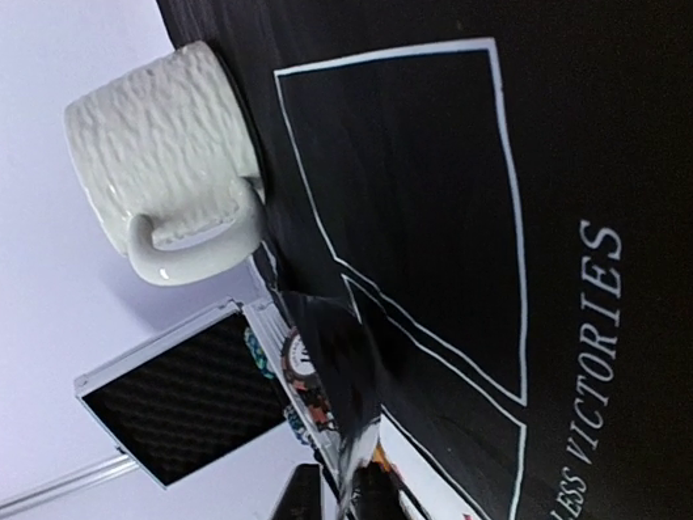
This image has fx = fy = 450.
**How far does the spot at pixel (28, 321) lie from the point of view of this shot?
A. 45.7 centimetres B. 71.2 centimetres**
A

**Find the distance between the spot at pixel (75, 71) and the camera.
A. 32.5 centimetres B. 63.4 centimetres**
A

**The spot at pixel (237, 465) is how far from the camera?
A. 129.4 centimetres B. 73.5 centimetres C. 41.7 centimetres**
B

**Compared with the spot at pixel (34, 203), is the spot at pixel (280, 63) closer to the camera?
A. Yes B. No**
A

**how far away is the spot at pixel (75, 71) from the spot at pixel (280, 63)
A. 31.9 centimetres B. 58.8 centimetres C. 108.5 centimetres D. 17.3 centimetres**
A

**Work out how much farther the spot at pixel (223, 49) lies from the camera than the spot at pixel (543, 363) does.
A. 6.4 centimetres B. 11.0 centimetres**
B

